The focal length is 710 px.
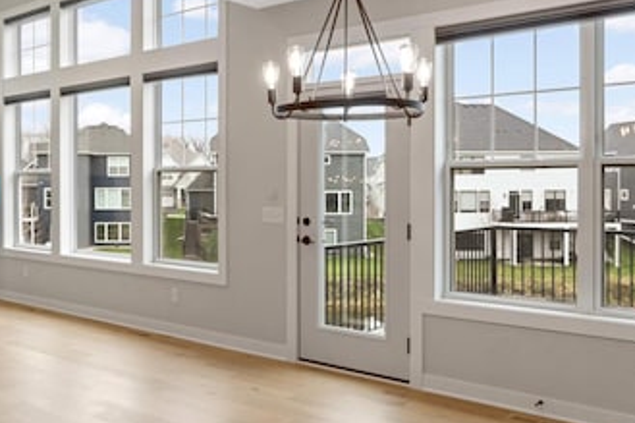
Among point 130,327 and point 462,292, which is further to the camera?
point 130,327

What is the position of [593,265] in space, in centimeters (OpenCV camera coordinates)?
(149, 29, 415)

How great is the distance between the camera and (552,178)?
432 centimetres

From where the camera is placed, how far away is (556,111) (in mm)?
4296

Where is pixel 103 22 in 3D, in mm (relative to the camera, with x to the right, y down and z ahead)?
(-2036, -1801, 6441)

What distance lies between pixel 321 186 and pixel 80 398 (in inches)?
84.4

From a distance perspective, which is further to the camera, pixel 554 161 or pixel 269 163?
pixel 269 163

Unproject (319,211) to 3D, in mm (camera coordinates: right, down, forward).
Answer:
(0, -4, 5055)

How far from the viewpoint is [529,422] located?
13.4 ft

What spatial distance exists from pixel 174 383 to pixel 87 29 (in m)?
3.78

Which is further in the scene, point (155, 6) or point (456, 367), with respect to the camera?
point (155, 6)

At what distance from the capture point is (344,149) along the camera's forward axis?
16.4 ft

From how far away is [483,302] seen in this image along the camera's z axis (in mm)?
4497

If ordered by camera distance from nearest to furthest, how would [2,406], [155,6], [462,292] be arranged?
[2,406] < [462,292] < [155,6]

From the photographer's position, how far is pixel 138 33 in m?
5.97

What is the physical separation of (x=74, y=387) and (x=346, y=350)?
6.01 ft

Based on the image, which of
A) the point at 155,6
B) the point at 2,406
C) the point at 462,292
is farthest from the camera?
the point at 155,6

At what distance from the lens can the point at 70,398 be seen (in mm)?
4096

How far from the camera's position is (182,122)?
5.89 metres

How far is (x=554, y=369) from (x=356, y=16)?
2511mm

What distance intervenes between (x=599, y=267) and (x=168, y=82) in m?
3.63

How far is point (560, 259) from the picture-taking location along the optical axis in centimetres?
431

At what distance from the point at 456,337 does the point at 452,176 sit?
3.25 feet
